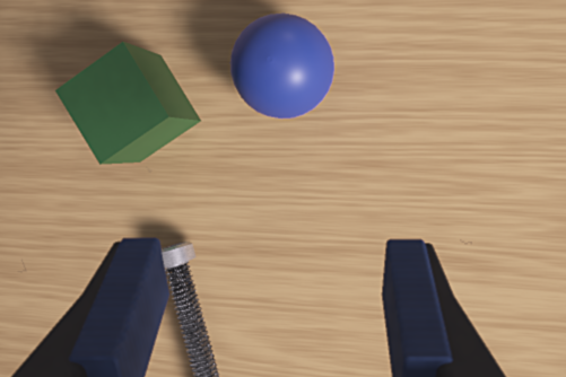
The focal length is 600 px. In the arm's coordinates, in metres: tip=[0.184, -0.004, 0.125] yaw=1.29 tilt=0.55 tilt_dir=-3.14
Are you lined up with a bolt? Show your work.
Bolt: pixel (193, 324)
Where the gripper would land: (341, 212)
Gap right in the picture ≈ -0.065 m
Gap up in the picture ≈ -0.050 m
Picture right, in the arm's axes = (cos(yaw), sin(yaw)) = (cos(1.29), sin(1.29)) = (0.277, 0.961)
Picture up, in the arm's axes = (-sin(yaw), cos(yaw)) = (-0.961, 0.277)
Move = gap right × picture right + gap up × picture up = -0.065 × (0.277, 0.961) + (-0.050) × (-0.961, 0.277) = (0.030, -0.076) m
Target = tip + move = (0.184, -0.004) + (0.030, -0.076) = (0.214, -0.080) m
Length of the move = √(0.030² + (-0.076)²) = 0.082 m
Lined up (within 0.02 m)? 0.082 ≥ 0.02, so no
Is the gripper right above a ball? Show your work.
Ball: pixel (281, 66)
Where the gripper would land: (341, 212)
Gap right in the picture ≈ -0.017 m
Gap up in the picture ≈ 0.061 m
Picture right, in the arm's axes = (cos(yaw), sin(yaw)) = (cos(1.29), sin(1.29)) = (0.277, 0.961)
Picture up, in the arm's axes = (-sin(yaw), cos(yaw)) = (-0.961, 0.277)
Move = gap right × picture right + gap up × picture up = -0.017 × (0.277, 0.961) + 0.061 × (-0.961, 0.277) = (-0.063, 0.001) m
Target = tip + move = (0.184, -0.004) + (-0.063, 0.001) = (0.121, -0.003) m
Length of the move = √((-0.063)² + 0.001²) = 0.063 m
Lined up (within 0.02 m)? 0.063 ≥ 0.02, so no
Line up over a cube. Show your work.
Cube: pixel (128, 105)
Where the gripper would land: (341, 212)
Gap right in the picture ≈ -0.083 m
Gap up in the picture ≈ 0.047 m
Picture right, in the arm's axes = (cos(yaw), sin(yaw)) = (cos(1.29), sin(1.29)) = (0.277, 0.961)
Picture up, in the arm's axes = (-sin(yaw), cos(yaw)) = (-0.961, 0.277)
Move = gap right × picture right + gap up × picture up = -0.083 × (0.277, 0.961) + 0.047 × (-0.961, 0.277) = (-0.068, -0.067) m
Target = tip + move = (0.184, -0.004) + (-0.068, -0.067) = (0.116, -0.071) m
Length of the move = √((-0.068)² + (-0.067)²) = 0.095 m
Lined up already (within 0.02 m)? 0.095 ≥ 0.02, so no
